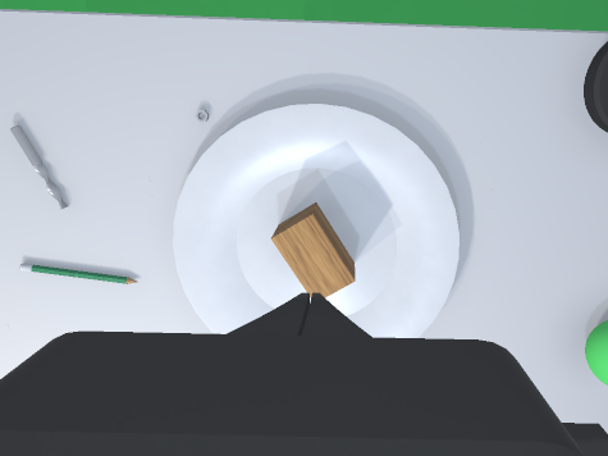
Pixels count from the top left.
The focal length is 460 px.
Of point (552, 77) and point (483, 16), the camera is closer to point (552, 77).
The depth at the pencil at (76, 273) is 45.7 centimeters.
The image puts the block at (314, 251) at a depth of 38.4 centimeters.
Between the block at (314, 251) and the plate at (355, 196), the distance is 6.8 centimeters.
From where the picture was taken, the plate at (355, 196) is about 41.4 centimeters away.
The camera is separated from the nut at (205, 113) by 40.6 centimeters.
